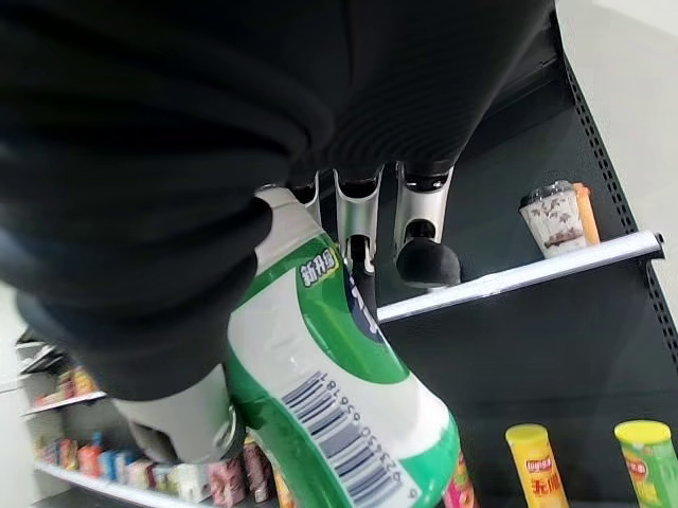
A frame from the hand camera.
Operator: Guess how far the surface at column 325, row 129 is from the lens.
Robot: about 2.8 inches
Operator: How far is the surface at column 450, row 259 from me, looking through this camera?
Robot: about 5.1 inches
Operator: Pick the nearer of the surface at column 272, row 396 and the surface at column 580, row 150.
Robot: the surface at column 272, row 396
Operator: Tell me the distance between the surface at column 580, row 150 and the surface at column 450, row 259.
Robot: about 29.4 inches
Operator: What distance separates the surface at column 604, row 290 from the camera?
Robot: about 25.1 inches
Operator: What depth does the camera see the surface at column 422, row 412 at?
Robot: about 3.9 inches
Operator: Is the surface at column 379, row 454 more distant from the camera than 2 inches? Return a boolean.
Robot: true
